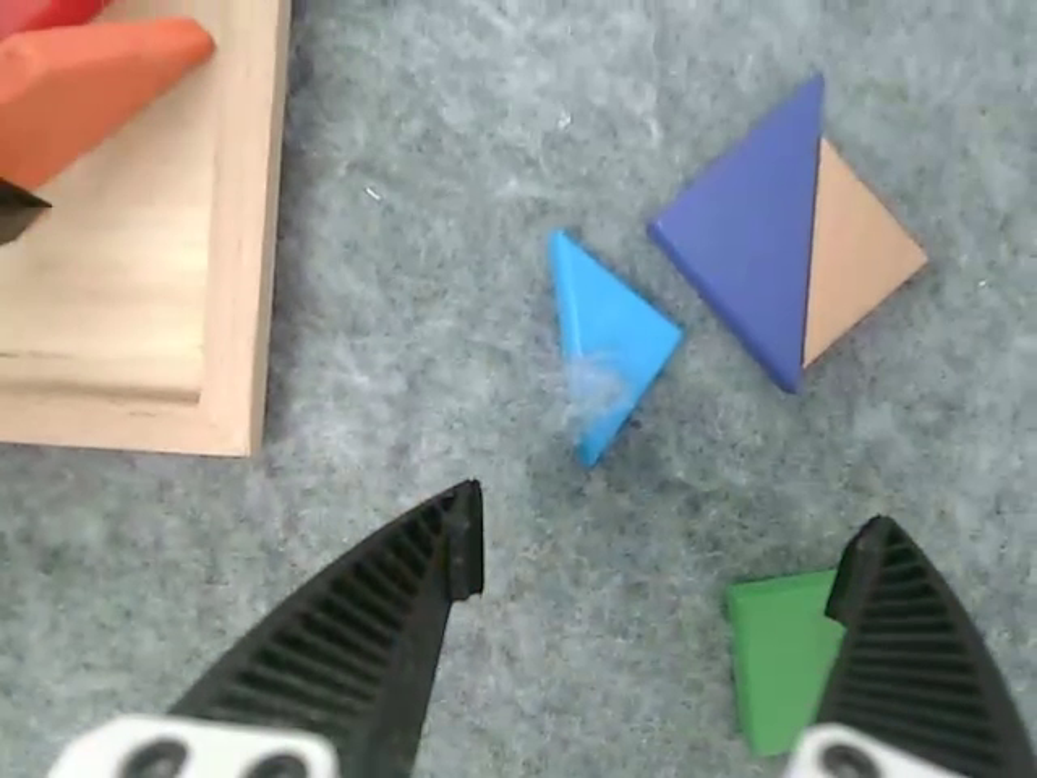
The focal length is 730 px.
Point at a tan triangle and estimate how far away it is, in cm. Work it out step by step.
Position in the image: (857, 253)
Edges: (812, 253), (925, 262)
Size in the image = √((925 - 812)² + (262 - 253)²) = 113 px
Actual size ≈ 2.4 cm
Distance = focal length · actual size / size in the image = 730 · 2.4 / 113 = 15.5 cm
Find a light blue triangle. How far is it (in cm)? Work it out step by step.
Position in the image: (608, 341)
Edges: (562, 349), (682, 331)
Size in the image = √((682 - 562)² + (349 - 331)²) = 121 px
Actual size ≈ 2.5 cm
Distance = focal length · actual size / size in the image = 730 · 2.5 / 121 = 15.1 cm
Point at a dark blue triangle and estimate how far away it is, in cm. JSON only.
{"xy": [754, 237], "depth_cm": 15.0}
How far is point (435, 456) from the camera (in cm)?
15.4
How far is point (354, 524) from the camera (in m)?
0.15
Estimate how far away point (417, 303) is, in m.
0.15
